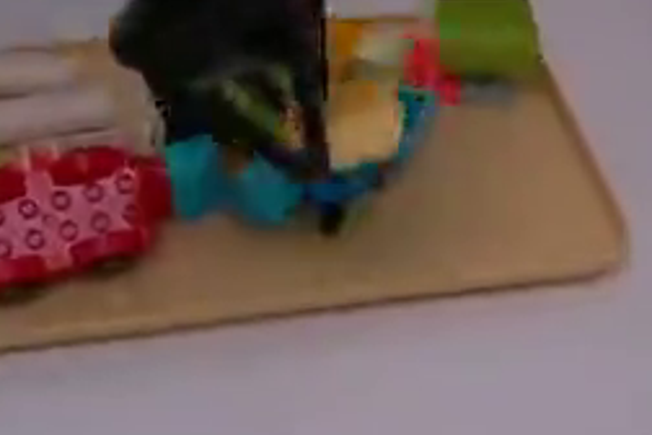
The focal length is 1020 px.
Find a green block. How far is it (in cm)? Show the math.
Position in the image: (485, 29)
Endpoints: (438, 36), (536, 36)
Span in the image = 536 − 438 = 98 px
True span ≈ 6.1 cm
Depth = focal length × true span / span in the image = 1020 × 6.1 / 98 = 63.5 cm
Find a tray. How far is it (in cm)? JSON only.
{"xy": [503, 203], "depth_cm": 56.6}
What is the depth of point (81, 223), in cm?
50.0
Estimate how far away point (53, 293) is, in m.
0.506
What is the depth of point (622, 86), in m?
0.665
